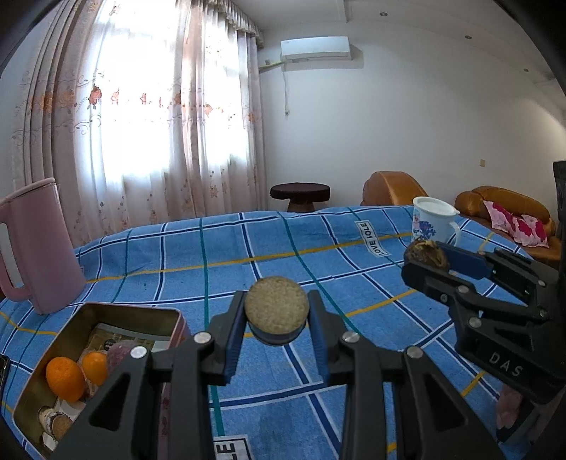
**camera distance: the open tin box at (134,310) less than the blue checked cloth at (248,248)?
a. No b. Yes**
b

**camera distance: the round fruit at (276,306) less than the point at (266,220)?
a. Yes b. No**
a

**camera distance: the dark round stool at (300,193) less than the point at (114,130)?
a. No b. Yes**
a

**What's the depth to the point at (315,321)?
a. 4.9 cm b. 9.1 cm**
b

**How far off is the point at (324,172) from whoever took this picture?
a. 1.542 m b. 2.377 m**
b

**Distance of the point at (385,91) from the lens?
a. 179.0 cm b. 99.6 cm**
a

